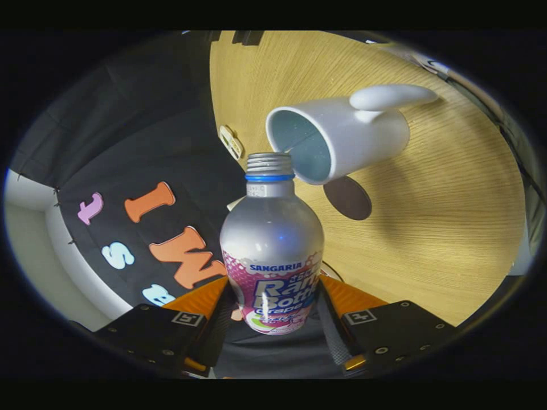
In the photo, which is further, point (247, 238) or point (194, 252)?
point (194, 252)

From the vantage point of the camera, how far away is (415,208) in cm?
13.0

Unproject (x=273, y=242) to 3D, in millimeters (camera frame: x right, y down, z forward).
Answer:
(0, 20, 88)

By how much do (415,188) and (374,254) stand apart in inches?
5.95

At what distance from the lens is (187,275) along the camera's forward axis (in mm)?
712

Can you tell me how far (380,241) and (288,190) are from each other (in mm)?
176

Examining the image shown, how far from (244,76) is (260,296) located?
1.059 feet

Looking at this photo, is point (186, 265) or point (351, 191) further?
point (186, 265)

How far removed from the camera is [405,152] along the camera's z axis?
110 millimetres

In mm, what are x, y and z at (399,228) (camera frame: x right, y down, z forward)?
(131, 26, 160)

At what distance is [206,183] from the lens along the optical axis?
678mm

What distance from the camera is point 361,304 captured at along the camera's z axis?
0.08 metres

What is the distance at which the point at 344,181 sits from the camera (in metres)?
0.20

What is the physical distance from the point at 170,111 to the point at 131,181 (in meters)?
0.36

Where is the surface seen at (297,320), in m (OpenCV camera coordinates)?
(0.018, 0.097, 0.111)

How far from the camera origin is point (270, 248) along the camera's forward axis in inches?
3.44

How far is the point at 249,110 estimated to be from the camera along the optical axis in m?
0.29

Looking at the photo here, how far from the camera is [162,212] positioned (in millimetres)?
645

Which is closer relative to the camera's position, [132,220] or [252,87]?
[252,87]

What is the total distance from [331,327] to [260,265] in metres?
0.05

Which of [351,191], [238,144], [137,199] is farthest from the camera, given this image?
[137,199]

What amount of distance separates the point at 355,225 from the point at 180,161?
65.2cm

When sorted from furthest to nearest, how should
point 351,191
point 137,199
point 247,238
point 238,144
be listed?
point 137,199 → point 238,144 → point 351,191 → point 247,238
